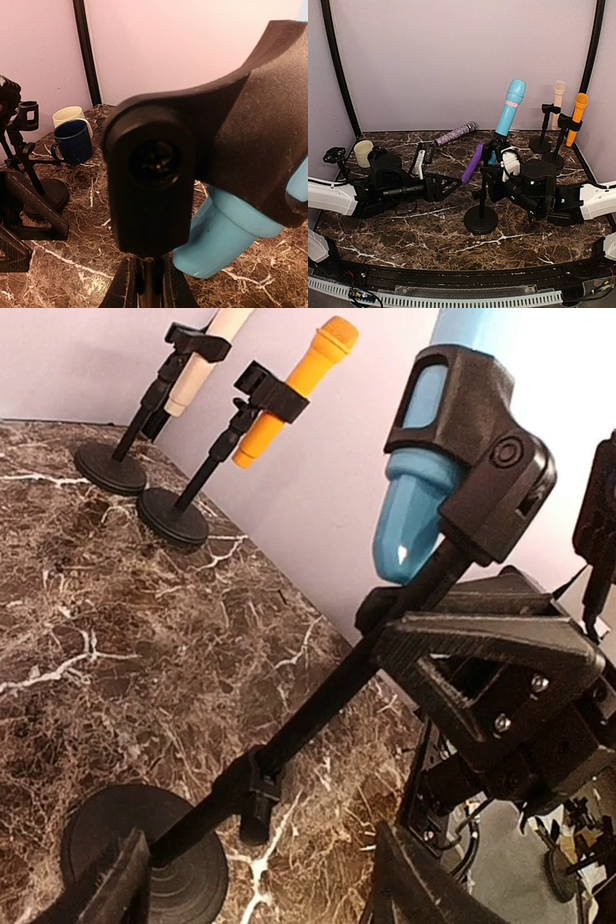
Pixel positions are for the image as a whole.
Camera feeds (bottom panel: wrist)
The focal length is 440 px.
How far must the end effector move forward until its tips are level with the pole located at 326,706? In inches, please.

That'd be 2.6 in.

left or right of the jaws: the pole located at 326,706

The pole located at 326,706? right.

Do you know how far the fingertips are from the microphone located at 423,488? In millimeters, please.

That's about 119 mm.

